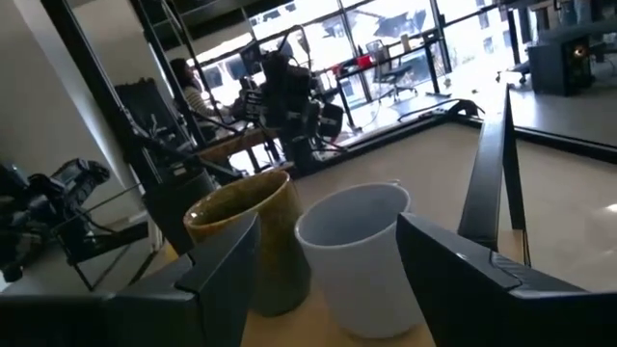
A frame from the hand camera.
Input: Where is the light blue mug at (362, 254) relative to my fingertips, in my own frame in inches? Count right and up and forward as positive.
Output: [0.9, -2.3, 2.6]
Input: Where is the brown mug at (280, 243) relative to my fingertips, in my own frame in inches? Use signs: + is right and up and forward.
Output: [-1.3, -3.6, 5.1]
